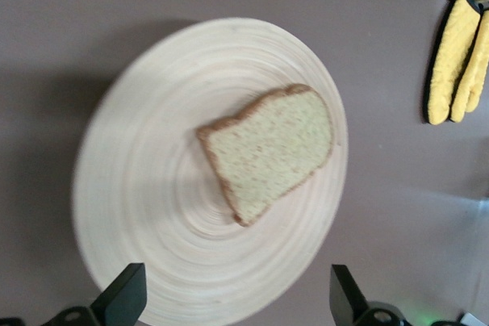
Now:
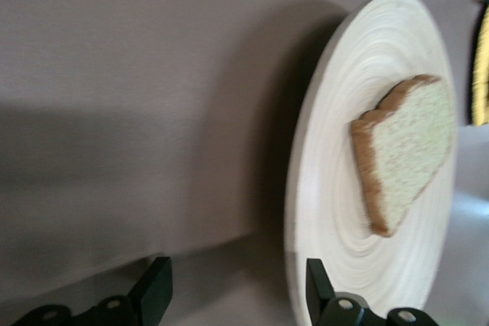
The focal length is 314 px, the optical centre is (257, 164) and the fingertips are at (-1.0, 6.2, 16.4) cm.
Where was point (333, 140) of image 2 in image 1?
[168, 144]
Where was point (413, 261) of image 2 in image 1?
[290, 247]
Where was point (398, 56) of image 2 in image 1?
[259, 69]
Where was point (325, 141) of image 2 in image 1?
[152, 145]
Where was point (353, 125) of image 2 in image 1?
[197, 130]
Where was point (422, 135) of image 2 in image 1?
[287, 140]
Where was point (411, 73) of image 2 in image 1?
[285, 82]
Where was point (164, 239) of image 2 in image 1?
out of view
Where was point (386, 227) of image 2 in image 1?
[240, 218]
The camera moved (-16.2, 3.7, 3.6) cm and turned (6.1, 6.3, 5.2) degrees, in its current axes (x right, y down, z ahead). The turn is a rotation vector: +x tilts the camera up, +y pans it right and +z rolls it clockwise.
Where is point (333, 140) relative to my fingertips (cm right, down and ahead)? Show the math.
In image 1: (168, 144)
Lens distortion: small
With the camera's turn undone = (168, 144) rotated by (-6.1, -6.3, -5.2) degrees = (129, 187)
Shift in x = 129 − 333 = -204 px
Pixels from centre = 129 − 257 = -128 px
Depth = (focal length × move right − pixels from centre × move ahead) ÷ shift = (314 × (-16.2) − (-128) × 3.6) ÷ (-204) = (-5086.8 − (-460.8)) ÷ (-204) = -4626 ÷ (-204) = 22.7 cm
Right of the camera = (x − centre x) × depth ÷ focal length = (333 − 257) × 22.7 ÷ 314 = 5.5 cm
Down from the camera = (y − centre y) × depth ÷ focal length = (140 − 164) × 22.7 ÷ 314 = -1.7 cm
From the fingertips = (right, down, depth) − fingertips = (5.5, -1.7, 22.7) − (-1.0, 6.2, 16.4) = (6.5, -7.9, 6.3) cm
If I closed now, would that point be between the fingertips? no
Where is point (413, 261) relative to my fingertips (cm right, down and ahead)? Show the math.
In image 1: (290, 247)
Lens distortion: small
With the camera's turn undone = (290, 247) rotated by (-6.1, -6.3, -5.2) degrees = (265, 281)
Shift in x = 265 − 413 = -148 px
Pixels from centre = 265 − 257 = 8 px
Depth = (focal length × move right − pixels from centre × move ahead) ÷ shift = (314 × (-16.2) − 8 × 3.6) ÷ (-148) = (-5086.8 − 28.8) ÷ (-148) = -5115.6 ÷ (-148) = 34.6 cm
Right of the camera ≈ 17.4 cm
Down from the camera ≈ 10.7 cm
From the fingertips = (right, down, depth) − fingertips = (17.4, 10.7, 34.6) − (-1.0, 6.2, 16.4) = (18.4, 4.5, 18.2) cm
If I closed now, would that point be between the fingertips? no
